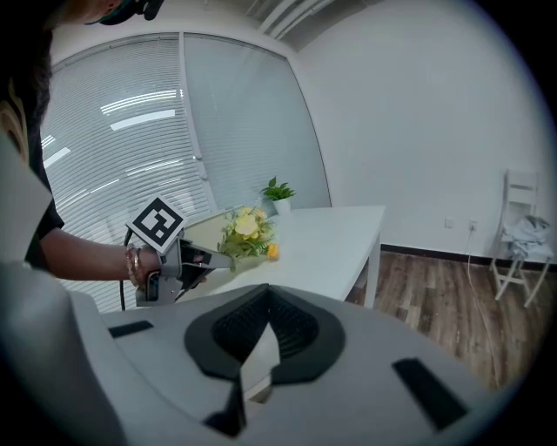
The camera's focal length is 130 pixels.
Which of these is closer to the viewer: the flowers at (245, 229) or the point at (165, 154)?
flowers at (245, 229)

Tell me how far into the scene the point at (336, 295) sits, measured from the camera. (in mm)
174

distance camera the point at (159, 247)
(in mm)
138

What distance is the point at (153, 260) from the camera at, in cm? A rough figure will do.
14

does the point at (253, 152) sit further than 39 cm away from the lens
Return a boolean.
true

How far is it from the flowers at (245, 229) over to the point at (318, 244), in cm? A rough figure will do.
20

